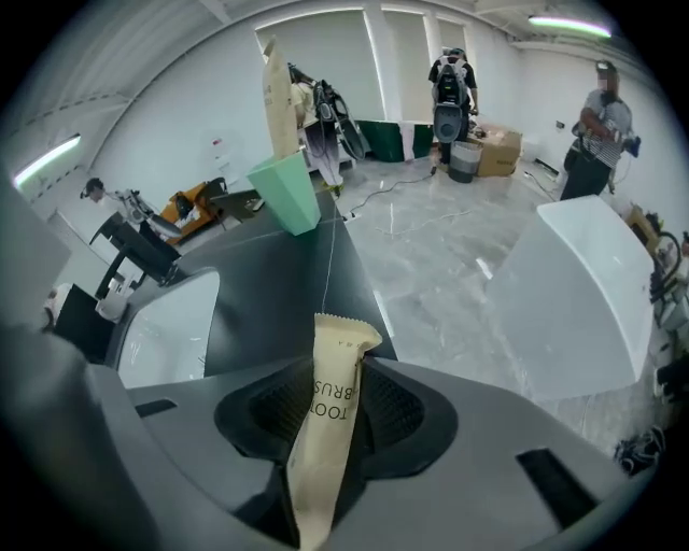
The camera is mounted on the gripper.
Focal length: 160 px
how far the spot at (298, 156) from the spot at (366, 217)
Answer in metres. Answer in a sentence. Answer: Measured in 3D, the distance from the spot at (298, 156) to the spot at (366, 217) is 1.37 m.
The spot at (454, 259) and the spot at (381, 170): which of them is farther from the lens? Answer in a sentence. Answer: Comparing how far the spot at (454, 259) and the spot at (381, 170) are from the camera, the farther is the spot at (381, 170).
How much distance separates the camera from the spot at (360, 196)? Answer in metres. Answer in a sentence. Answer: From the viewpoint of this photo, the spot at (360, 196) is 1.67 m away.
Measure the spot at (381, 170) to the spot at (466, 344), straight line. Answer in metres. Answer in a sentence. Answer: The distance from the spot at (381, 170) to the spot at (466, 344) is 2.23 m.
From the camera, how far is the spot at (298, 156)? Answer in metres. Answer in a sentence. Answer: The camera is separated from the spot at (298, 156) by 0.15 m.
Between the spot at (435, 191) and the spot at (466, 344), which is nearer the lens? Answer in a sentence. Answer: In the depth comparison of the spot at (466, 344) and the spot at (435, 191), the closer one is the spot at (466, 344).
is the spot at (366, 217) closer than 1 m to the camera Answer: nope
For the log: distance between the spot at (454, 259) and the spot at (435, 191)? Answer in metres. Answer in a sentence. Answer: Taking depth into account, the spot at (454, 259) and the spot at (435, 191) are 0.97 m apart.
